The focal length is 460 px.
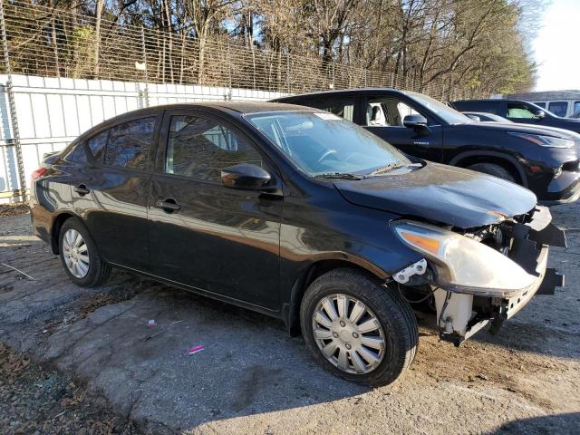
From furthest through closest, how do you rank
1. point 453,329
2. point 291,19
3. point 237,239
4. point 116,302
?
point 291,19, point 116,302, point 237,239, point 453,329

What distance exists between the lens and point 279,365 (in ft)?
9.98

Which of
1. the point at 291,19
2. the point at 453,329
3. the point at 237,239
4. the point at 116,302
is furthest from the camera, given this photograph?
the point at 291,19

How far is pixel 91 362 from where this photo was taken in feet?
10.3

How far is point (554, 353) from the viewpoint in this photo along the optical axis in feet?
10.3

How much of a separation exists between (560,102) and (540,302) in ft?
60.5

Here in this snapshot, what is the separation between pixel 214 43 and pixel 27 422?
12225 mm

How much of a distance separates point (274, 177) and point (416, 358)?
1520mm

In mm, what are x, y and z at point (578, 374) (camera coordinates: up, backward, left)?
(-973, -2875, -1786)

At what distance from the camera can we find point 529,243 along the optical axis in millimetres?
2793

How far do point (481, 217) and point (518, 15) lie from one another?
33.5 metres

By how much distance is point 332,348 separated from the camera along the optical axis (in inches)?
111

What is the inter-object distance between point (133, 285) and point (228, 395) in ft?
6.98

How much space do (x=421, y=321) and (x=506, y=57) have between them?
131ft

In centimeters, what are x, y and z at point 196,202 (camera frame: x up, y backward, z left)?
(11, -332, 67)

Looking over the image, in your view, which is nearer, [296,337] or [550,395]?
[550,395]

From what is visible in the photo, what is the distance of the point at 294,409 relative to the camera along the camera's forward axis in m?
2.60

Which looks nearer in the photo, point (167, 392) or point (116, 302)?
point (167, 392)

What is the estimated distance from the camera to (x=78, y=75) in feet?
32.7

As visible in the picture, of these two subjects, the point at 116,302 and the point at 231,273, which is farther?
the point at 116,302

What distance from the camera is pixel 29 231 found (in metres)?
6.48

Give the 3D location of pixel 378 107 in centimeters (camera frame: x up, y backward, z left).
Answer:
(162, -683, -130)

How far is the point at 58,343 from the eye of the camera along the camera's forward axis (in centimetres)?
340
